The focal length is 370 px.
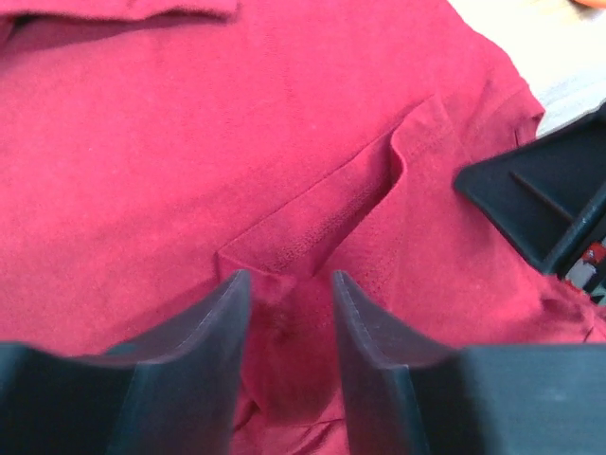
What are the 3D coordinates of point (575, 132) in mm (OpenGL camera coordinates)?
(110, 41, -150)

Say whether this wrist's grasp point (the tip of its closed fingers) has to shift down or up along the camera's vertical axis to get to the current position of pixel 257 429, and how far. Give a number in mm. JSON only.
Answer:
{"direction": "down", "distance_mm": 65}

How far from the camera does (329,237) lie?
0.186 metres

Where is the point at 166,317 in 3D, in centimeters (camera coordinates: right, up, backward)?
(-5.8, -3.6, -15.5)

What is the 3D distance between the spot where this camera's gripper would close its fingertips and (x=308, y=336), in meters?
0.029

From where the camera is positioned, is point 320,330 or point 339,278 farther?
point 320,330

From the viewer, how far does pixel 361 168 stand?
19.6 cm

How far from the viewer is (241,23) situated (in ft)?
0.588

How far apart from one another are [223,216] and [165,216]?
0.082 ft

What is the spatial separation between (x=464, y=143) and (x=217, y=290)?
182 mm

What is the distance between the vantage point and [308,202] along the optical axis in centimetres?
18.3

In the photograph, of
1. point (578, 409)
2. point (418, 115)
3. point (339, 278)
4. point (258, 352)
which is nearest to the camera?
point (578, 409)

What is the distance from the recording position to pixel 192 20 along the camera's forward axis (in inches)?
6.71

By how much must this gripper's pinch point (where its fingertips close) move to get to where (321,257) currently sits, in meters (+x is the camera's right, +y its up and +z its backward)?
(0.014, 0.006, -0.032)

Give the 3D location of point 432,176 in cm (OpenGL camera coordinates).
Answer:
(7.3, 3.2, -21.3)

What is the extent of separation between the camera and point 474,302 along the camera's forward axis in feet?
0.704

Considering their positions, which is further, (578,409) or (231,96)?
(231,96)

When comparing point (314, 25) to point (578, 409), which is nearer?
point (578, 409)

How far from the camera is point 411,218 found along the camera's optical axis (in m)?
0.201

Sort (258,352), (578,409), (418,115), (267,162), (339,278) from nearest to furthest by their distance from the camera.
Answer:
1. (578,409)
2. (339,278)
3. (258,352)
4. (267,162)
5. (418,115)

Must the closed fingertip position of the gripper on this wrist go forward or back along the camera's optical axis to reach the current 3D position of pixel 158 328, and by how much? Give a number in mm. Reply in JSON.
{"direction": "back", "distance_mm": 61}

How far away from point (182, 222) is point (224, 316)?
0.074 metres

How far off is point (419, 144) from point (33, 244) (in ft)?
0.629

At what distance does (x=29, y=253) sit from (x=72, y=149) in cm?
4.3

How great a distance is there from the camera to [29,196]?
0.140 m

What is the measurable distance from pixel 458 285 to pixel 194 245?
147mm

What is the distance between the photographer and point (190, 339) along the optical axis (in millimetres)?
79
